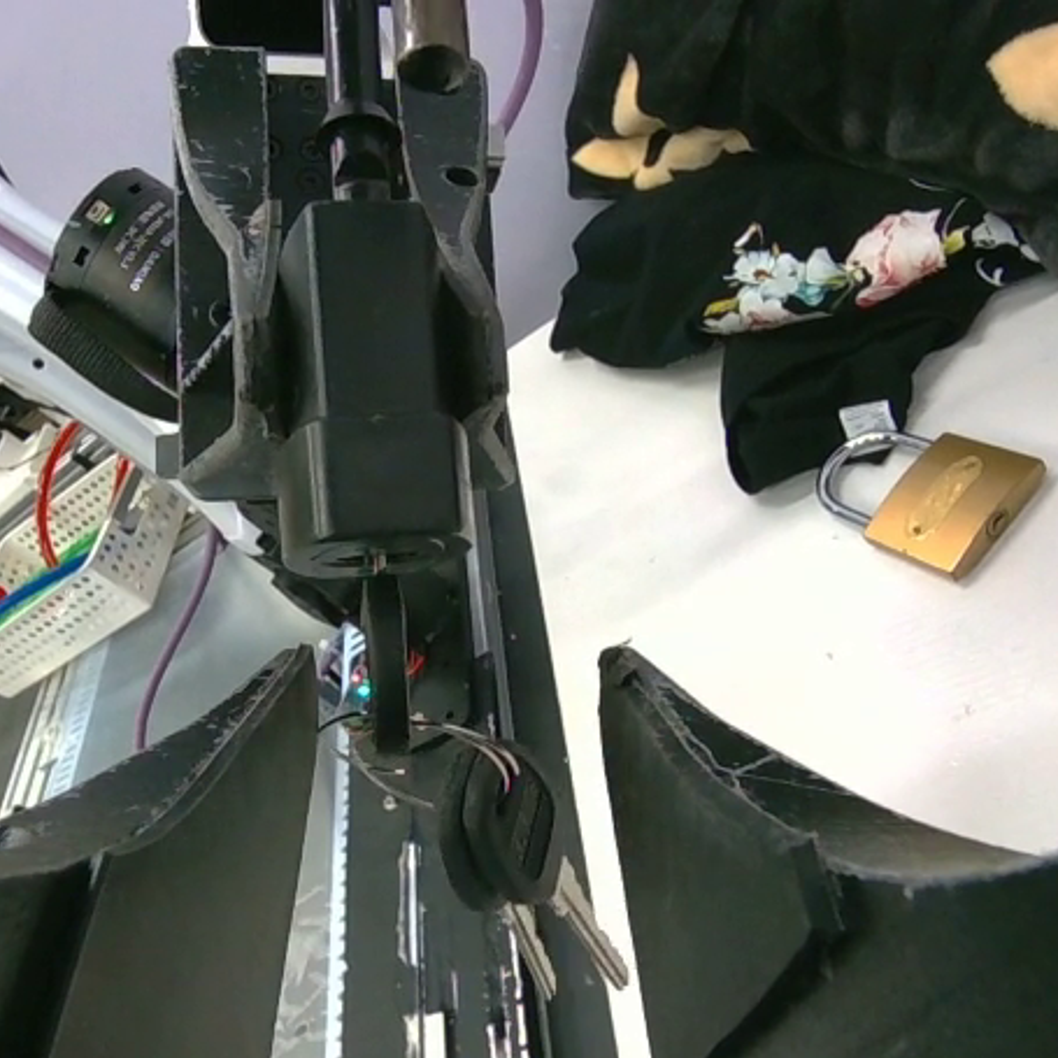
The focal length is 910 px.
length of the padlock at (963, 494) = 3.8 inches
